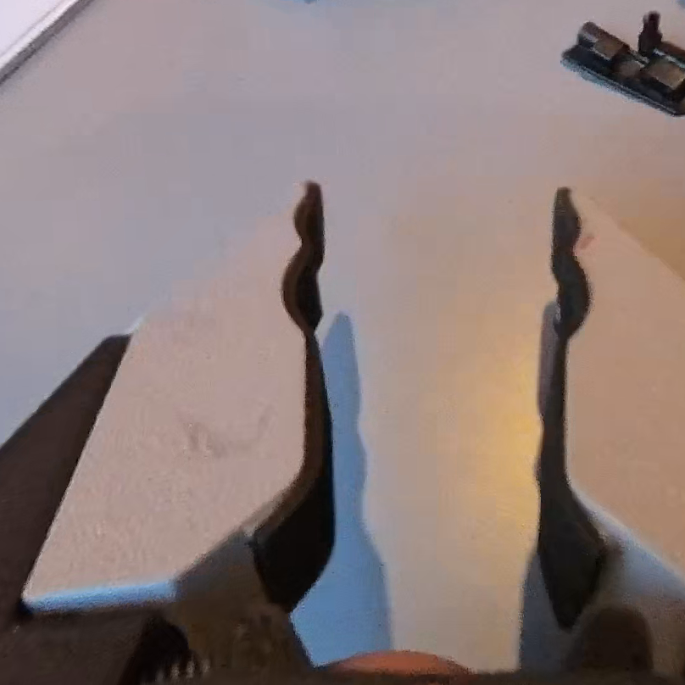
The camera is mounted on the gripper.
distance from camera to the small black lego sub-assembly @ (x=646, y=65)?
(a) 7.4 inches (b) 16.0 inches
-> a
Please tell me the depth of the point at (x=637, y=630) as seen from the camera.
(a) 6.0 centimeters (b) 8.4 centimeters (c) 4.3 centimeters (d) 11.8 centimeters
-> a
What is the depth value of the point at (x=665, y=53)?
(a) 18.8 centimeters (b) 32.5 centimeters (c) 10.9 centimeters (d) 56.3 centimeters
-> a
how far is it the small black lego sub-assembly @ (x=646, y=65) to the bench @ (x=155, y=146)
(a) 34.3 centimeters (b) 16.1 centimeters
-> b
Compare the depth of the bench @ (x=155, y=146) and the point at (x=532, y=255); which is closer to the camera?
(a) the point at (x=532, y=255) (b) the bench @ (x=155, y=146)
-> a
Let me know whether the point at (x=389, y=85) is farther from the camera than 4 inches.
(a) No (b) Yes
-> b
